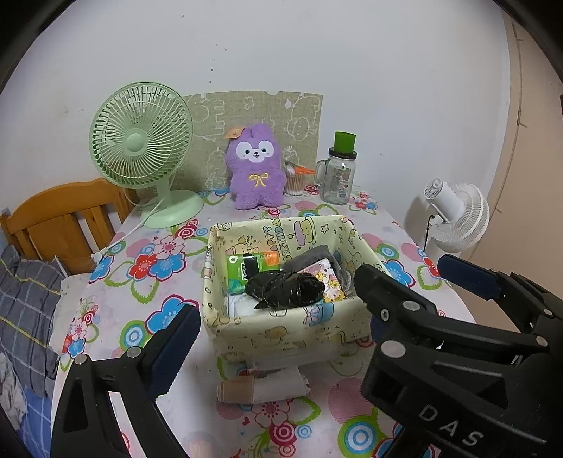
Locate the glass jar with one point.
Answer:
(337, 180)

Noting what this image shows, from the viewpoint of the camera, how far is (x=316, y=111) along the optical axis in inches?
20.26

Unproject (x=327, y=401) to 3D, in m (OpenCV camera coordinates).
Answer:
(0.048, 0.172, 0.192)

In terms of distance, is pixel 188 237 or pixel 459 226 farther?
pixel 459 226

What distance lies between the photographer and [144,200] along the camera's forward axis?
543mm

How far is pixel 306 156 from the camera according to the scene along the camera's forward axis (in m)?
0.593

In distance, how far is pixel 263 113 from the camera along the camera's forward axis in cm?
49.5

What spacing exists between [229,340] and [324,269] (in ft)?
0.442

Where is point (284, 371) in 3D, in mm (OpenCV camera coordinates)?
(1, 136, 209)

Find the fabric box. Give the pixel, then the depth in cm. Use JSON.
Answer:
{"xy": [281, 231], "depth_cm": 30.1}

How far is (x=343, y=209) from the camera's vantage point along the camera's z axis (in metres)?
0.532

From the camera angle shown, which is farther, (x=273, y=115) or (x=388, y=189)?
(x=388, y=189)

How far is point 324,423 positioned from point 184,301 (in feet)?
0.821

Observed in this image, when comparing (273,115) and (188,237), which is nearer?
(188,237)

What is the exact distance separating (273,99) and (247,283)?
1.583 feet

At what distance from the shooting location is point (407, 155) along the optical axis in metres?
0.637

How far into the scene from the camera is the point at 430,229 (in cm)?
66.7

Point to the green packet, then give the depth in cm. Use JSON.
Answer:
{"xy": [242, 272], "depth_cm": 28.3}

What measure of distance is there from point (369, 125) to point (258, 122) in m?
0.341

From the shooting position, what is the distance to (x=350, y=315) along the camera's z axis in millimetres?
195
